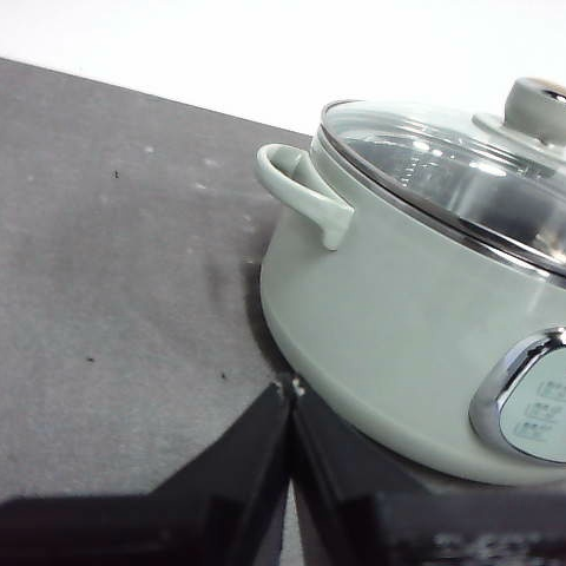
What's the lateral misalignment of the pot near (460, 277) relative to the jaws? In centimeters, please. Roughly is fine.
Right by 7 centimeters
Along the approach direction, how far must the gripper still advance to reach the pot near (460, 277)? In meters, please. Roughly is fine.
Around 0.10 meters
